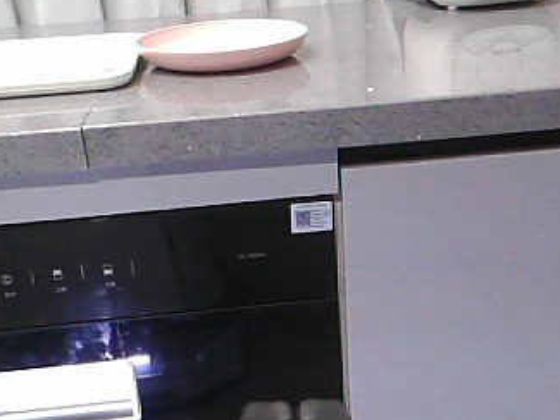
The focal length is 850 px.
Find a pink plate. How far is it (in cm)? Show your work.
Pixel: (195, 50)
Endpoints: (138, 45), (300, 45)
Size in the image = 300 - 138 = 162 px
Real size ≈ 18.9 cm
Distance from the camera = focal length * real size / size in the image = 850 * 18.9 / 162 = 99.2 cm
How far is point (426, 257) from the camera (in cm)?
87.3
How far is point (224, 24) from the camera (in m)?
1.149
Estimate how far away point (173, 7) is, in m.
1.368
